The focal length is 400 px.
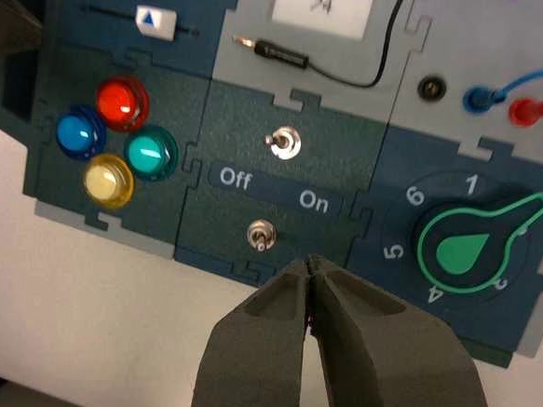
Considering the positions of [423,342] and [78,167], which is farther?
[78,167]

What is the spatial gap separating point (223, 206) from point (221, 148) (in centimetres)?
3.3

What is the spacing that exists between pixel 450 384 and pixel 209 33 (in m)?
0.206

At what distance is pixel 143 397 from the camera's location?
37.5 cm

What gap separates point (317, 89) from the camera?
21.0 centimetres

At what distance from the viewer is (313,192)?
0.219m

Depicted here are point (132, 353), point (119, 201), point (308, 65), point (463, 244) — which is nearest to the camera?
point (463, 244)

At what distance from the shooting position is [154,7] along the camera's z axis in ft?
0.730

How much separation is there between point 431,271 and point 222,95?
0.145 m

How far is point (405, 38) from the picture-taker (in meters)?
0.195

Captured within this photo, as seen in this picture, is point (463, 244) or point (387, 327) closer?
point (387, 327)

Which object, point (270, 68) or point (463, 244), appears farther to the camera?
point (270, 68)

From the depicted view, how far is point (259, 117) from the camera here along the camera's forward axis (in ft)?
0.720

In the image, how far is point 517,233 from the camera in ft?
0.592

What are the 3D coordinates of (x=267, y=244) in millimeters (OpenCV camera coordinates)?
(-2, 23, 227)

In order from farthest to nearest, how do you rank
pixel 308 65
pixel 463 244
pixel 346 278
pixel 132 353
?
1. pixel 132 353
2. pixel 308 65
3. pixel 463 244
4. pixel 346 278

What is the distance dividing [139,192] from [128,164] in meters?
0.018

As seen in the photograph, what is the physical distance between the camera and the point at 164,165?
230 millimetres

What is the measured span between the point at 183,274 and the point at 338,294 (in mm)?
261

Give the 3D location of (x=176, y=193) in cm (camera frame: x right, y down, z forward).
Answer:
(-5.6, -0.6, 23.7)

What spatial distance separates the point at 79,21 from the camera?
0.769 ft

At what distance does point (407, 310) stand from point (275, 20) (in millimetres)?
173

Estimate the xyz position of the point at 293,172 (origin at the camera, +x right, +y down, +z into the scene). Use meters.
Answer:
(0.013, -0.017, 0.220)
